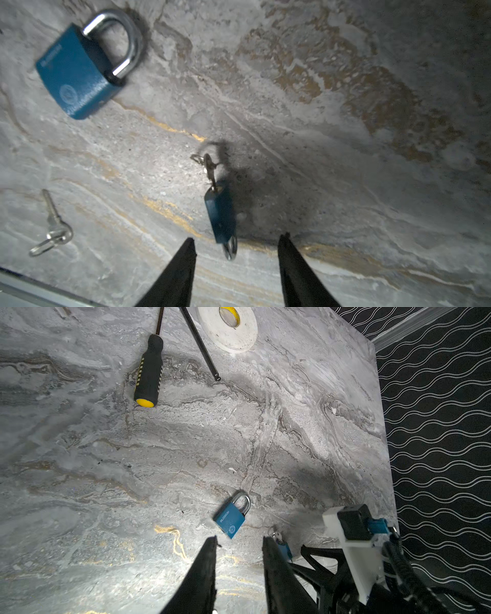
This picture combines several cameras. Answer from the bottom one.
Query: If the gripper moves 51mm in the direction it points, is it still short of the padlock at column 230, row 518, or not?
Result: yes
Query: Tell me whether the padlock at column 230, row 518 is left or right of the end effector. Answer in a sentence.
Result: To bring the tool in line with the padlock at column 230, row 518, nudge it left.
